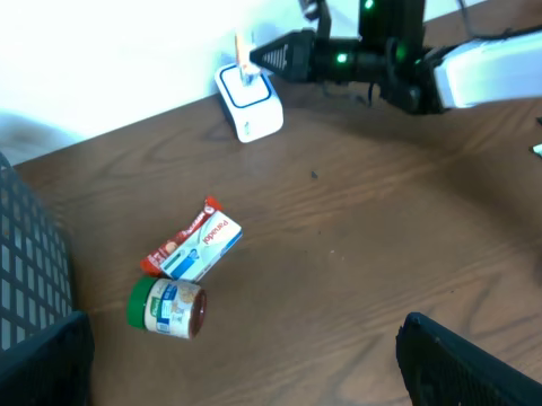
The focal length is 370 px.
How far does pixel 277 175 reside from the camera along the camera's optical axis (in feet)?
2.051

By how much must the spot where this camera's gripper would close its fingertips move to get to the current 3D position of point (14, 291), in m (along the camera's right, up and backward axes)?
(-0.220, -0.045, -0.212)

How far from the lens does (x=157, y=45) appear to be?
1.999 ft

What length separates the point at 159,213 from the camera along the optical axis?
0.588 metres

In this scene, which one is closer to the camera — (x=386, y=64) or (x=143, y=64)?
(x=386, y=64)

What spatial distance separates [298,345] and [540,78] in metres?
0.382

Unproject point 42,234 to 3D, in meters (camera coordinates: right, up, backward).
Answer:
(-0.279, -0.038, -0.425)

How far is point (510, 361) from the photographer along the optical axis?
18.31 inches

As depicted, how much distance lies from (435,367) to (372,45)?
0.446m

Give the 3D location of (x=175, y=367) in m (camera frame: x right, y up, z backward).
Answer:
(-0.124, -0.212, -0.462)

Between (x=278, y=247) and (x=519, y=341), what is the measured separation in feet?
1.071

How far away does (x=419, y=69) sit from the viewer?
1.398ft

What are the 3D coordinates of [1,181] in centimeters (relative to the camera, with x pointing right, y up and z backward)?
(-27.7, 2.3, -35.3)

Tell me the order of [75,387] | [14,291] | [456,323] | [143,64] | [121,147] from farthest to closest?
[121,147]
[143,64]
[456,323]
[14,291]
[75,387]

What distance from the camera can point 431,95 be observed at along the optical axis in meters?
0.424

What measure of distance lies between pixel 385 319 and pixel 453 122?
0.395 m

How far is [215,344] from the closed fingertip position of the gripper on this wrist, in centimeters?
41.7

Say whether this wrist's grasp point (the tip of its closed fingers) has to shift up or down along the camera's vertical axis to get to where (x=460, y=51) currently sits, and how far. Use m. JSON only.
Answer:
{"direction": "up", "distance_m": 0.192}

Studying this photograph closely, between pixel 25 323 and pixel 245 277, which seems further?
pixel 245 277

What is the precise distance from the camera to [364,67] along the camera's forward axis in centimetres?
47.3

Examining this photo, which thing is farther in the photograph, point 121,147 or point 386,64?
point 121,147

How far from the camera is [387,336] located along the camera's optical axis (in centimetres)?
48.2

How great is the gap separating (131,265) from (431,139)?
0.546 metres

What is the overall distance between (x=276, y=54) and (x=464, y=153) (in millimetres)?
365

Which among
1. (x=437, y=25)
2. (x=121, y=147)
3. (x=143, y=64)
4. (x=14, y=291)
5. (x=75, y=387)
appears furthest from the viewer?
(x=437, y=25)

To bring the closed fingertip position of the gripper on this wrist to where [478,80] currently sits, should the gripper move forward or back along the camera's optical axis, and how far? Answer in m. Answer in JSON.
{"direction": "forward", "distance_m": 0.286}

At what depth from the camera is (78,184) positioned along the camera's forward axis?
624 millimetres
